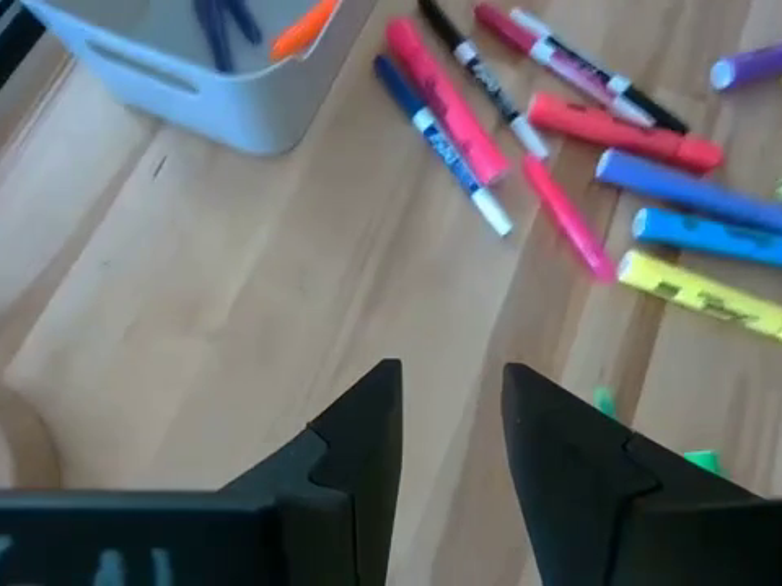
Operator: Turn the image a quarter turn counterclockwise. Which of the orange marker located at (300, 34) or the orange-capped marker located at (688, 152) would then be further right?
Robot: the orange-capped marker
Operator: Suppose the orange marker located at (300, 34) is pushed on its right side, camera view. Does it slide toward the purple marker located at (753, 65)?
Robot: no
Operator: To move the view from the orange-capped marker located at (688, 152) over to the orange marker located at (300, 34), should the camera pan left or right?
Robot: left
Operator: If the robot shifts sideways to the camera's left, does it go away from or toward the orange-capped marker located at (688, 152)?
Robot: away from
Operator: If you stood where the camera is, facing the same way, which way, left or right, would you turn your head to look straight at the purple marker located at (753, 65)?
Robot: right
